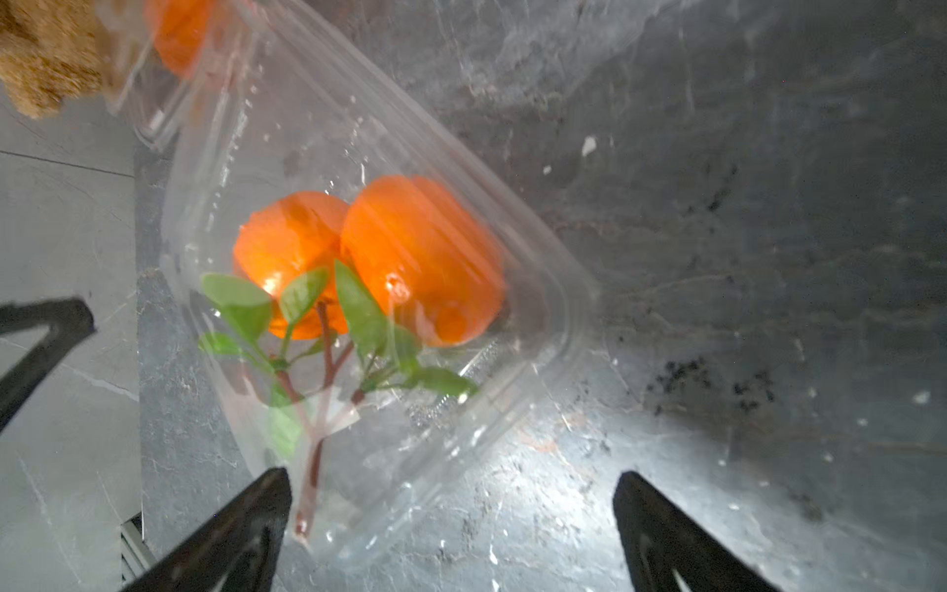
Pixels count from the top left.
Q: Taking max over x of the image's centre point and the orange near (287, 241), which would be picked, the centre or the object?
A: the centre
B: the object
A: A
Q: Is the gripper's left side, from the camera's view, the side facing the orange near (287, 241)?
A: yes
B: no
A: A
